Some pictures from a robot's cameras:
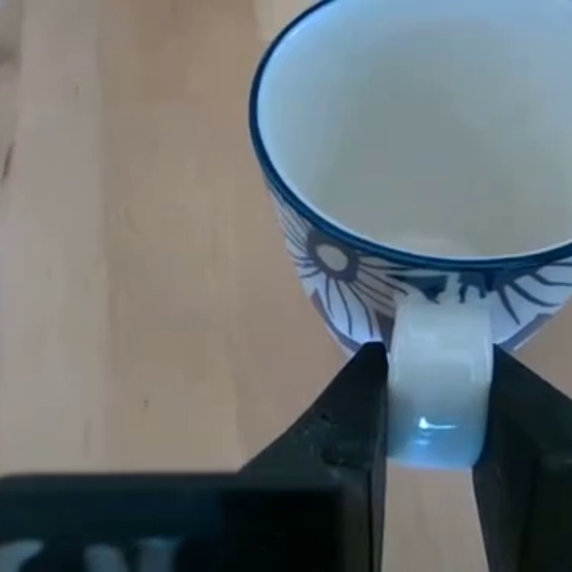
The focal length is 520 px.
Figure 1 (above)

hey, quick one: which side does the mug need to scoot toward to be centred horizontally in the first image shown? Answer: Left
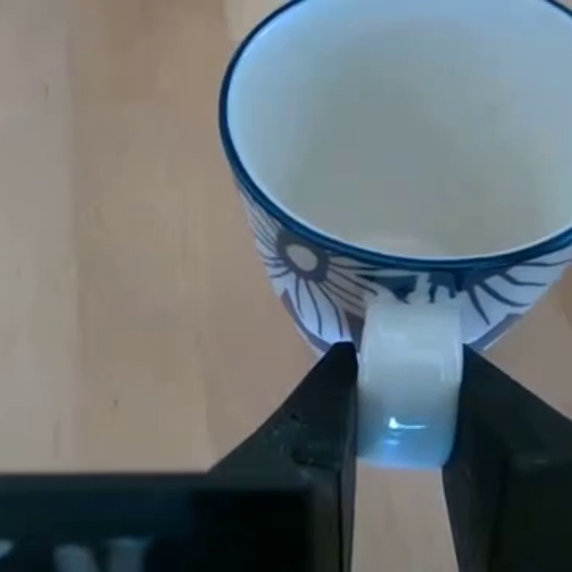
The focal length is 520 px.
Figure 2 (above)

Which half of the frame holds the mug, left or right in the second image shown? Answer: Right
